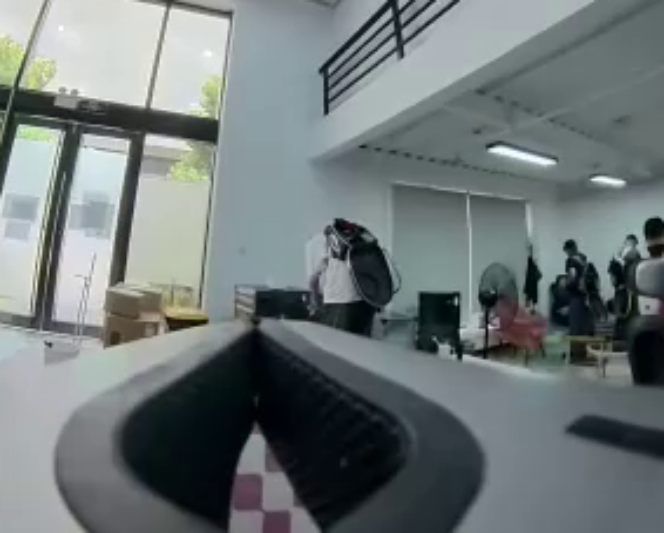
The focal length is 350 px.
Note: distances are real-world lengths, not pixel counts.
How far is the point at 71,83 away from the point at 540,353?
755.7 centimetres

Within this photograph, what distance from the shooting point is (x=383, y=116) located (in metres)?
3.00

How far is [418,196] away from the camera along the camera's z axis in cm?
524.8

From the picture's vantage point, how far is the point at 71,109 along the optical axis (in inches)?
121.68

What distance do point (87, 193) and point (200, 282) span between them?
1.68 m

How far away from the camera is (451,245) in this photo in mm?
5601

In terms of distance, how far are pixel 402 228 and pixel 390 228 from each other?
269 millimetres

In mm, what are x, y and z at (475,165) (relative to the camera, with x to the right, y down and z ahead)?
(2298, -1462, 5431)

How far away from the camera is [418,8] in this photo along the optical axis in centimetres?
279.8

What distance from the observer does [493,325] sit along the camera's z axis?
19.587 ft

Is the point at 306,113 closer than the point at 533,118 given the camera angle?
No

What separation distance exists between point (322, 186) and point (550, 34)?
3.12m

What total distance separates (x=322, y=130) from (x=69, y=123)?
3.10 m

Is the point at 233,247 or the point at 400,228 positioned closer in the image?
the point at 233,247

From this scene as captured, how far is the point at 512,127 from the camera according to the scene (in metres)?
3.13

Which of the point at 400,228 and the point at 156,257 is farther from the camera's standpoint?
the point at 400,228

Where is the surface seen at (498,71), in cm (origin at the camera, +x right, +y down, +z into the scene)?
(118.7, -120.8, 210.3)

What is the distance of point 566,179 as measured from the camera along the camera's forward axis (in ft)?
20.86

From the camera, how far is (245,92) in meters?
3.88

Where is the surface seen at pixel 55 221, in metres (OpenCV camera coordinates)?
(-3.044, -0.304, 3.205)

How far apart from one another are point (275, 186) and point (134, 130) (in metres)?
1.86
